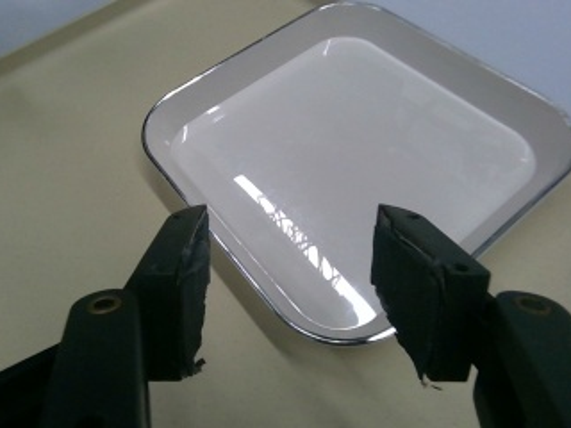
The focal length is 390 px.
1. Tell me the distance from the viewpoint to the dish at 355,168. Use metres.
0.19 metres
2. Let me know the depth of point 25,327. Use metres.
0.16 metres
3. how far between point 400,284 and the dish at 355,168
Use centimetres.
11 centimetres
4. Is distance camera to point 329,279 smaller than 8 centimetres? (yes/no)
No
